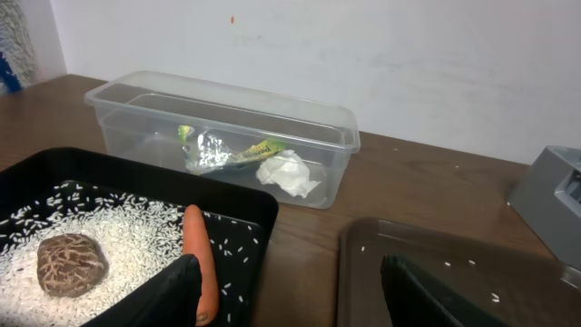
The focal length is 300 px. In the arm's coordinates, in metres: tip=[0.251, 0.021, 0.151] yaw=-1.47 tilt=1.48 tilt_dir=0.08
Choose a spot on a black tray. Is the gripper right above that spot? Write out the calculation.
Black tray: pixel (245, 205)
Going straight down, the gripper lands: below the image
Gap right in the image ≈ -0.028 m
Gap up in the image ≈ 0.195 m
Image right, in the arm's axes = (cos(yaw), sin(yaw)) = (cos(-1.47), sin(-1.47)) = (0.101, -0.995)
Image up, in the arm's axes = (-sin(yaw), cos(yaw)) = (0.995, 0.101)
Move = gap right × image right + gap up × image up = -0.028 × (0.101, -0.995) + 0.195 × (0.995, 0.101) = (0.191, 0.048) m
Target = tip + move = (0.251, 0.021) + (0.191, 0.048) = (0.442, 0.069) m
Distance to move = √(0.191² + 0.048²) = 0.197 m
Lined up (within 0.02 m)? 0.197 ≥ 0.02, so no
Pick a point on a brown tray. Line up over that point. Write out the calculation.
Brown tray: pixel (533, 282)
Going straight down, the gripper lands: below the image
Gap right in the image ≈ 0.305 m
Gap up in the image ≈ 0.148 m
Image right, in the arm's axes = (cos(yaw), sin(yaw)) = (cos(-1.47), sin(-1.47)) = (0.101, -0.995)
Image up, in the arm's axes = (-sin(yaw), cos(yaw)) = (0.995, 0.101)
Move = gap right × image right + gap up × image up = 0.305 × (0.101, -0.995) + 0.148 × (0.995, 0.101) = (0.178, -0.289) m
Target = tip + move = (0.251, 0.021) + (0.178, -0.289) = (0.429, -0.268) m
Distance to move = √(0.178² + (-0.289)²) = 0.339 m
Lined up already (within 0.02 m)? 0.339 ≥ 0.02, so no
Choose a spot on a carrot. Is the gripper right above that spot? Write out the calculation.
Carrot: pixel (196, 241)
Going straight down, the gripper lands: below the image
Gap right in the image ≈ -0.065 m
Gap up in the image ≈ 0.134 m
Image right, in the arm's axes = (cos(yaw), sin(yaw)) = (cos(-1.47), sin(-1.47)) = (0.101, -0.995)
Image up, in the arm's axes = (-sin(yaw), cos(yaw)) = (0.995, 0.101)
Move = gap right × image right + gap up × image up = -0.065 × (0.101, -0.995) + 0.134 × (0.995, 0.101) = (0.127, 0.078) m
Target = tip + move = (0.251, 0.021) + (0.127, 0.078) = (0.378, 0.099) m
Distance to move = √(0.127² + 0.078²) = 0.149 m
Lined up (within 0.02 m)? 0.149 ≥ 0.02, so no
